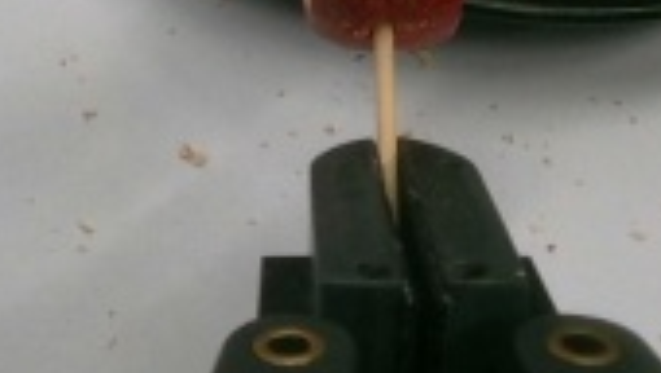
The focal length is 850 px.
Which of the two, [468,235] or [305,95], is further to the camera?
[305,95]

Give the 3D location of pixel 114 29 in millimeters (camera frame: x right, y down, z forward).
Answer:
(-46, -33, 176)

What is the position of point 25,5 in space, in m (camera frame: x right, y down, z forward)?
(-0.065, -0.038, 0.176)

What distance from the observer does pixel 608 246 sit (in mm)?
162

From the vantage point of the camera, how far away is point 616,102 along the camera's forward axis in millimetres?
186

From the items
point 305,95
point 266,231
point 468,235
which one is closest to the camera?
point 468,235

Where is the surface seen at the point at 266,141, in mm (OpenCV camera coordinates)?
(-13, -9, 164)

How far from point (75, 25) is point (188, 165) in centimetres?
4.3

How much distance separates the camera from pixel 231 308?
142 mm

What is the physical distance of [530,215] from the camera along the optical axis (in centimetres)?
16.4

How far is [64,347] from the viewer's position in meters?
0.134

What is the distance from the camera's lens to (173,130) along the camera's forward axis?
163 millimetres

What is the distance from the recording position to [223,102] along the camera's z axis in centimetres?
16.8

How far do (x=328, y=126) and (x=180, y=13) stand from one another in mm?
43

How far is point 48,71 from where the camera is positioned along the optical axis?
0.166m

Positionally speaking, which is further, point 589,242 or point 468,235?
point 589,242

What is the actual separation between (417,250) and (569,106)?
11.1 cm

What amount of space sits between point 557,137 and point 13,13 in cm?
11.7

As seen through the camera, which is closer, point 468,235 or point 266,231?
point 468,235

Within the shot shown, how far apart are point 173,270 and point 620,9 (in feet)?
0.332

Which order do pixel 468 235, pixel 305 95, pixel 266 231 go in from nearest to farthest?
pixel 468 235 < pixel 266 231 < pixel 305 95

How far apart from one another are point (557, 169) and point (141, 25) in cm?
9.1

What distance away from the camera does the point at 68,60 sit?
0.554 feet
